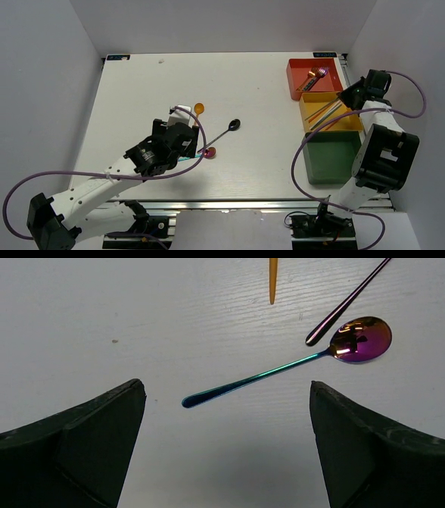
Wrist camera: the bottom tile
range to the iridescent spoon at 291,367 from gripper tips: 15.5 cm
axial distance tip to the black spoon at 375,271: 15.9 cm
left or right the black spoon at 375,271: right
